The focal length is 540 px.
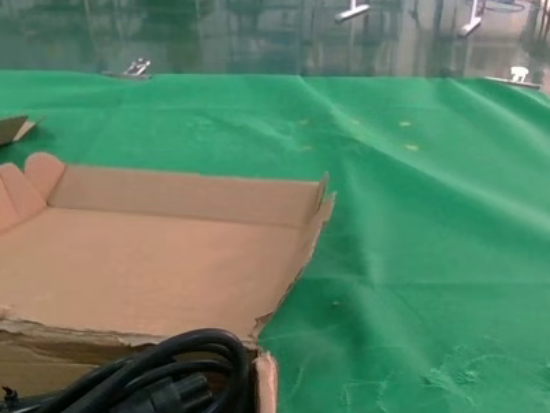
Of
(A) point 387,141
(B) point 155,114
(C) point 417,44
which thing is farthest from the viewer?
(C) point 417,44

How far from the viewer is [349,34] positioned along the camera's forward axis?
3.205 metres

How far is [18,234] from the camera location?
0.411 metres

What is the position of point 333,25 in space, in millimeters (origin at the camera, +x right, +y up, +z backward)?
(367, 1138, -3374)

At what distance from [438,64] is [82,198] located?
2.579m

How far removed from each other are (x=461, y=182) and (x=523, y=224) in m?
0.073

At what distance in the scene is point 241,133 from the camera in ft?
1.901

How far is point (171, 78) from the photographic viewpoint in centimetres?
72.7

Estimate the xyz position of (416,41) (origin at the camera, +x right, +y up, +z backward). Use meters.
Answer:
(0.807, 0.939, -3.041)

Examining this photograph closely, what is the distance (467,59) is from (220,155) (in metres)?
2.582

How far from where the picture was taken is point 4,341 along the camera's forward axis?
0.288 m

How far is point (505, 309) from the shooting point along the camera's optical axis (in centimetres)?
34.0

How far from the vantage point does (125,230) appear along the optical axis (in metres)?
0.419

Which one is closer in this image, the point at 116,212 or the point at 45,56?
the point at 116,212

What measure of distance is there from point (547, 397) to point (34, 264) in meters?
0.327

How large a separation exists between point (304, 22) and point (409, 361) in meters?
3.407

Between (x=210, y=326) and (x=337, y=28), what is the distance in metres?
3.288

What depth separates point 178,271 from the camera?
36.2cm

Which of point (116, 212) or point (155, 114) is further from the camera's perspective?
point (155, 114)

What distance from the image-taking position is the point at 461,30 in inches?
124.23

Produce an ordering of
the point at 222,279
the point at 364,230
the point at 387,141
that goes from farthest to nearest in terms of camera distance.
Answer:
the point at 387,141 → the point at 364,230 → the point at 222,279

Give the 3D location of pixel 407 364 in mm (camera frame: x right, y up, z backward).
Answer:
(77, -92, -306)

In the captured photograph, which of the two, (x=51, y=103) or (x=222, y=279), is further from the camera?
(x=51, y=103)
